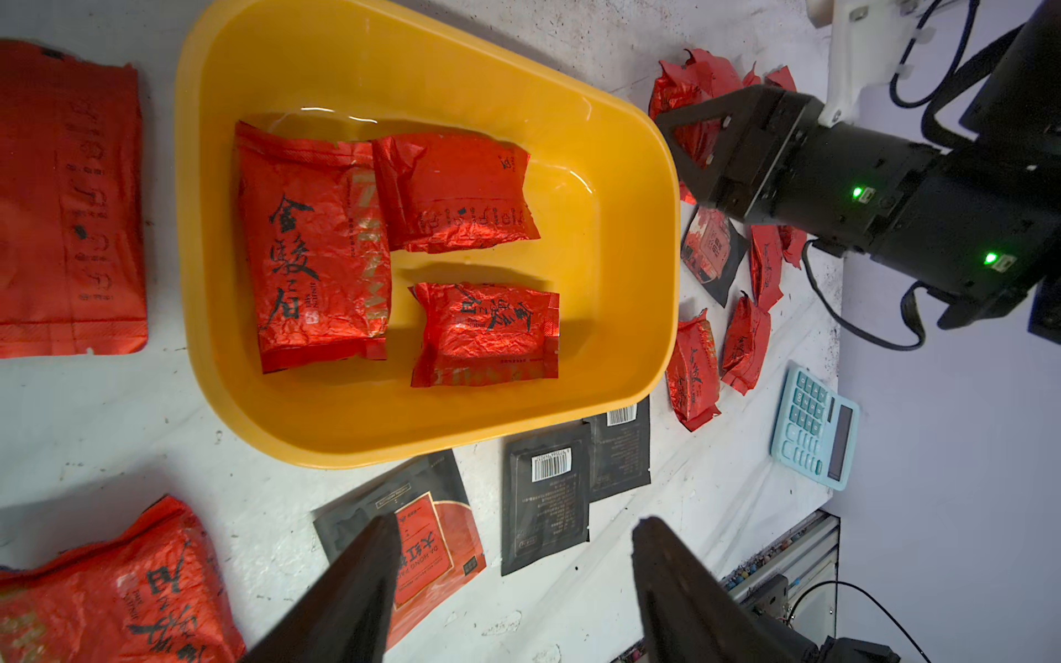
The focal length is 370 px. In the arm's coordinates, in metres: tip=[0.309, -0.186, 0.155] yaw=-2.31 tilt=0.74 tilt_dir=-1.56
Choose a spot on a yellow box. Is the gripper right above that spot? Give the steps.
Yellow box: pixel (362, 61)
Going straight down, the gripper lands at: (425, 457)
Error right in the image ≈ -0.021 m
Error up in the image ≈ 0.157 m
Image right, in the arm's axes = (cos(yaw), sin(yaw)) = (cos(-2.31), sin(-2.31)) = (-0.674, -0.739)
Image up, in the arm's axes = (-sin(yaw), cos(yaw)) = (0.739, -0.674)
Move = error right × image right + error up × image up = -0.021 × (-0.674, -0.739) + 0.157 × (0.739, -0.674) = (0.130, -0.090) m
New position = tip + move = (0.309, -0.186) + (0.130, -0.090) = (0.439, -0.276) m
Length of the move = √(0.130² + (-0.090)²) = 0.158 m
Lined up (within 0.02 m)? 0.158 ≥ 0.02, so no
